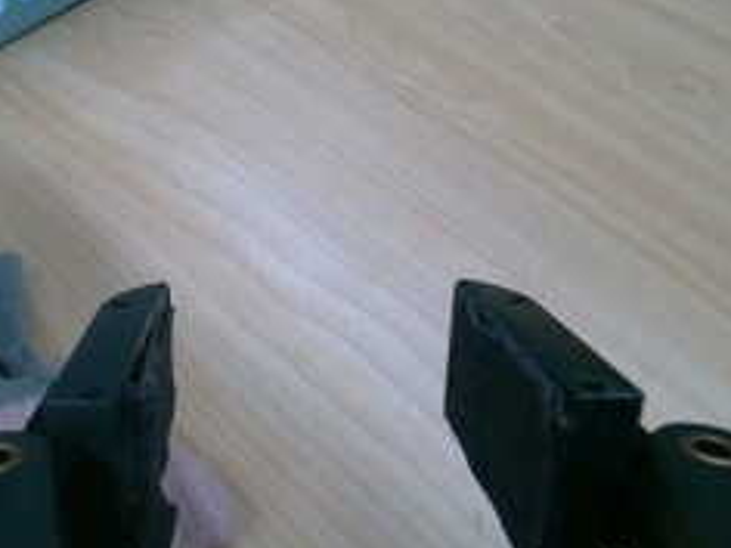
the spot at pixel (627,156) distance from lens (centimeters): 28.4
the spot at pixel (441,301) depth estimate (centimeters): 24.4
the spot at pixel (701,109) z-depth (centimeters): 30.0
Euclidean the spot at pixel (286,119)–the spot at pixel (82,379) (centimeters): 23.0
the spot at pixel (82,379)/the spot at pixel (286,119) closer to camera: spot at pixel (82,379)
depth to the spot at pixel (636,199) (centimeters): 27.3
the spot at pixel (382,286) range from camera (centimeters): 24.6
